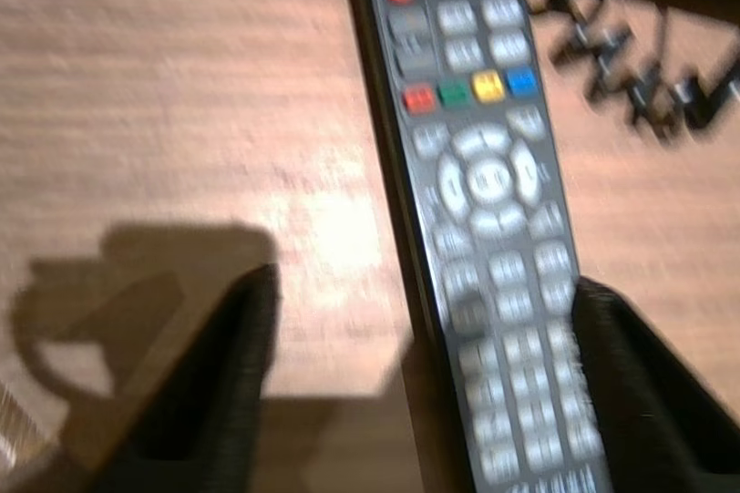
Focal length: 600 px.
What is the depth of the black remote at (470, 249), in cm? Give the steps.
Real span ≈ 5.0 cm
Edges: (412, 261), (570, 230)
Apparent span = sqrt((570 - 412)^2 + (261 - 230)^2) = 161 px
Depth = focal length * real span / apparent span = 600 * 5.0 / 161 = 18.6 cm
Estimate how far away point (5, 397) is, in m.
0.170
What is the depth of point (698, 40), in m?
0.208
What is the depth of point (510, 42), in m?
0.176
